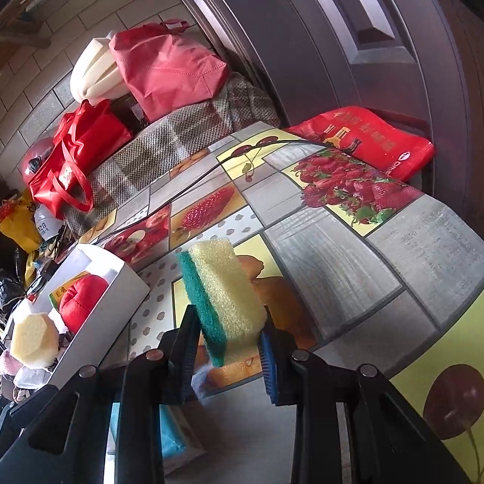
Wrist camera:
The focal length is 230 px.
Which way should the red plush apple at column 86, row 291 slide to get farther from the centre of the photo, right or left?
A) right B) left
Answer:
B
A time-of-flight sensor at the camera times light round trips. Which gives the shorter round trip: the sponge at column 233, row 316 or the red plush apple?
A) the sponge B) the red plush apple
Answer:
A
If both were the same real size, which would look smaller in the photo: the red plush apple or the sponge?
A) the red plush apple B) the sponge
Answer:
A
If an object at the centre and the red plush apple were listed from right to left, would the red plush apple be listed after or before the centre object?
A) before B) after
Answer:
B
